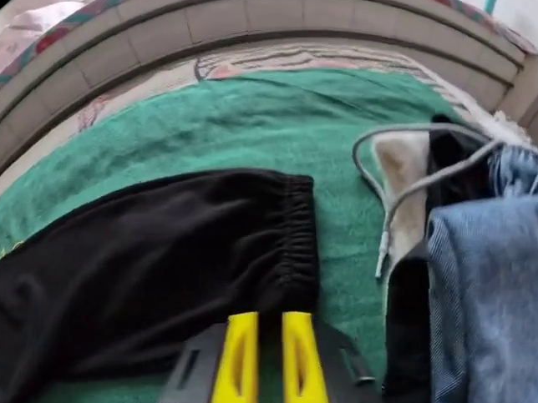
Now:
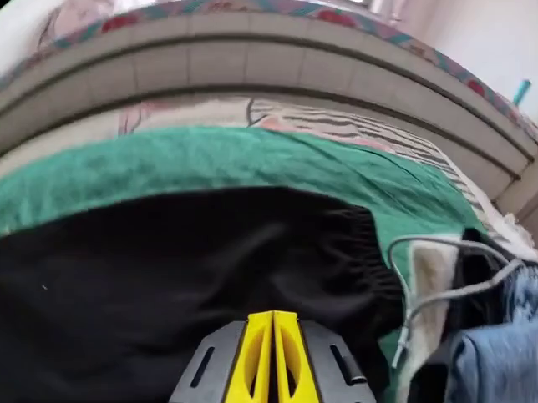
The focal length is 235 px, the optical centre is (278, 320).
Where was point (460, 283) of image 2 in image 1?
[434, 169]
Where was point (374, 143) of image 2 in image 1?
[333, 63]
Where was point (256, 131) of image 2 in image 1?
[204, 84]
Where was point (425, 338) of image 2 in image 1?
[407, 238]
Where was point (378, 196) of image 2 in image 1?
[340, 109]
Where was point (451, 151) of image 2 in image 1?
[427, 62]
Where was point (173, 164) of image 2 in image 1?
[129, 140]
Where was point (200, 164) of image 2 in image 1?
[154, 130]
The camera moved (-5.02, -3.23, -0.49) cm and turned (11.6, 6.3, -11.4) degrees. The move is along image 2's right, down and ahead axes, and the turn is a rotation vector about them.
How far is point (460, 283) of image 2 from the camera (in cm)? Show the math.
In image 1: (434, 169)
Lens distortion: too large to triangulate
Depth by eye ≈ 19.0 cm
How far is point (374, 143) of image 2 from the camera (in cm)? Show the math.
In image 1: (333, 63)
Lens distortion: too large to triangulate
Depth by eye ≈ 46.2 cm
